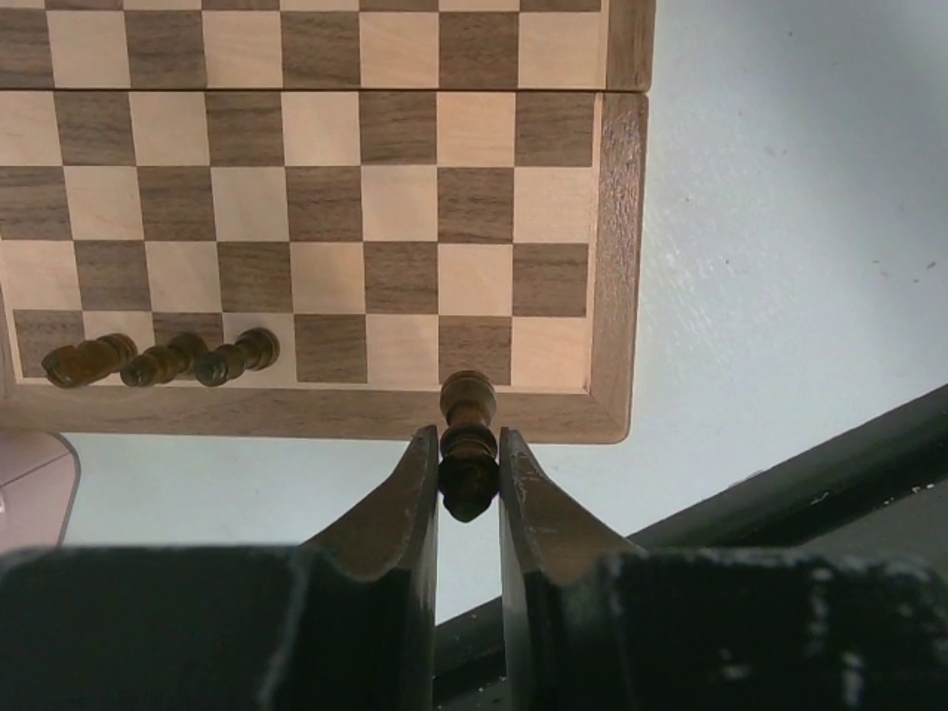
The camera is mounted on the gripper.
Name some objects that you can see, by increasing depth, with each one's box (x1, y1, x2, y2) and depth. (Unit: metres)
wooden chessboard: [0, 0, 650, 441], 0.230 m
pink plastic object: [0, 433, 79, 554], 0.261 m

